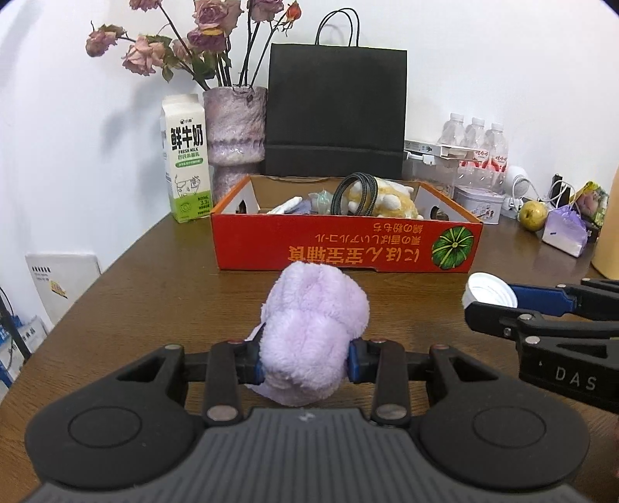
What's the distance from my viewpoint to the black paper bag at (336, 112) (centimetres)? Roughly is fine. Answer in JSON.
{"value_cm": 46}

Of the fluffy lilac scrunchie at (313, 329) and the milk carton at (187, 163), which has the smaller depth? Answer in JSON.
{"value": "fluffy lilac scrunchie"}

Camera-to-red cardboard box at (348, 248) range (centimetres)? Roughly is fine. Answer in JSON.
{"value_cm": 32}

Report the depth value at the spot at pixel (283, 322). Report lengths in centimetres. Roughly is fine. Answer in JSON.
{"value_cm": 11}

